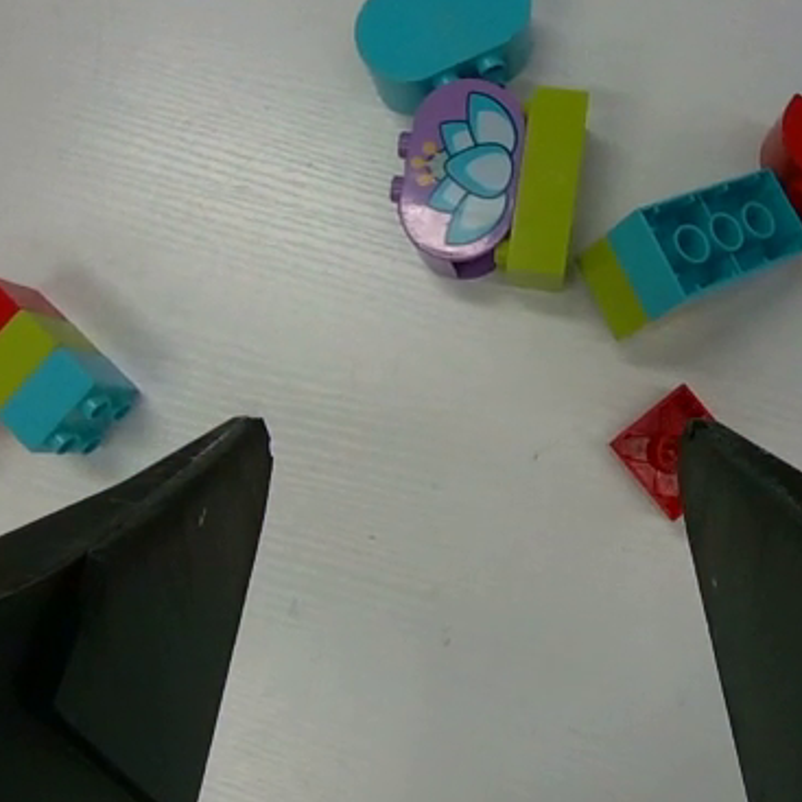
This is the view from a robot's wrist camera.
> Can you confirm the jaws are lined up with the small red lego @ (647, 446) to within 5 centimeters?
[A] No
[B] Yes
[A] No
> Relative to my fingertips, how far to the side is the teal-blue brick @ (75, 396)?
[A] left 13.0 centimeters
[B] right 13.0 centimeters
[A] left 13.0 centimeters
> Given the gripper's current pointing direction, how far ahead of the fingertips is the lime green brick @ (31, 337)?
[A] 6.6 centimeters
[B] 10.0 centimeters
[B] 10.0 centimeters
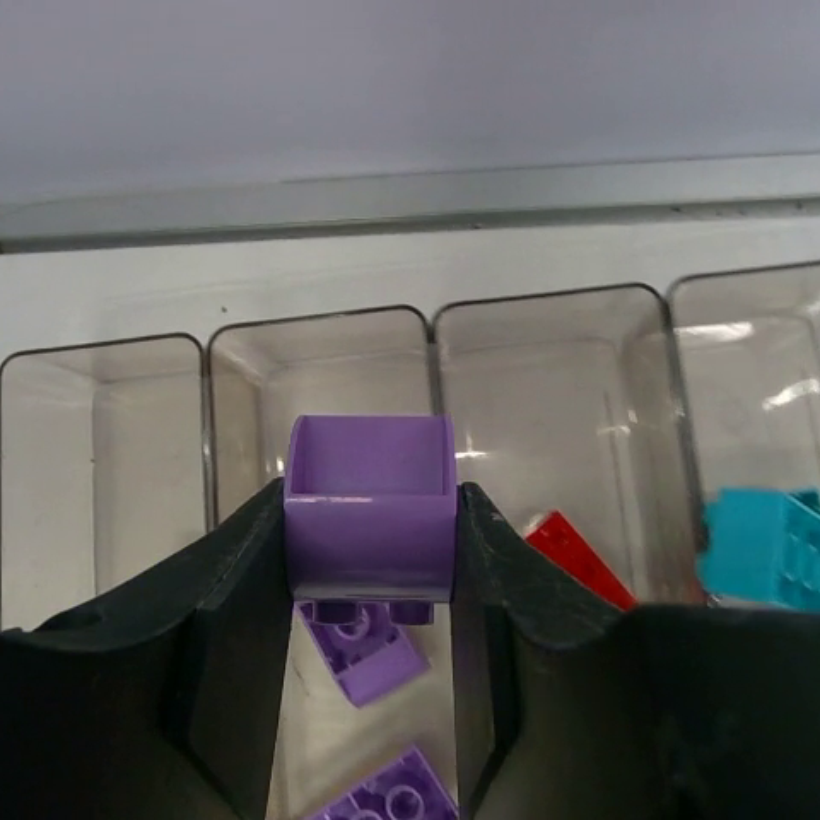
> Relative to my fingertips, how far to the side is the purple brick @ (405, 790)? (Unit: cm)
right 1.0 centimeters
